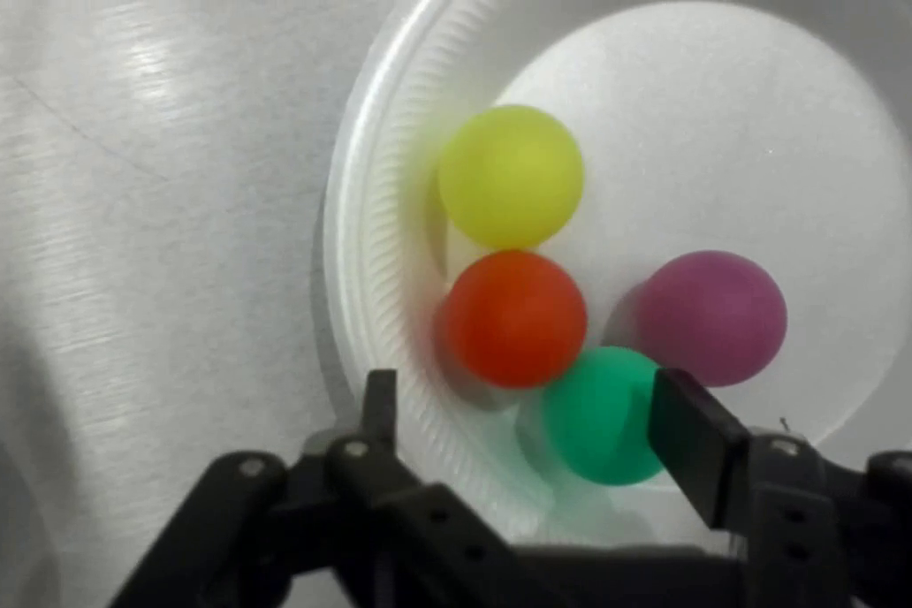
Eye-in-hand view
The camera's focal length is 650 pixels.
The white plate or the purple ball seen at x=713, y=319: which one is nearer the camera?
Closer: the purple ball
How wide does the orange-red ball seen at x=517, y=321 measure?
Close to 1.5 inches.
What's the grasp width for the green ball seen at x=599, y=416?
I'd say 1.1 inches.
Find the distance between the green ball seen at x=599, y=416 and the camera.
Somewhere near 6.6 inches.
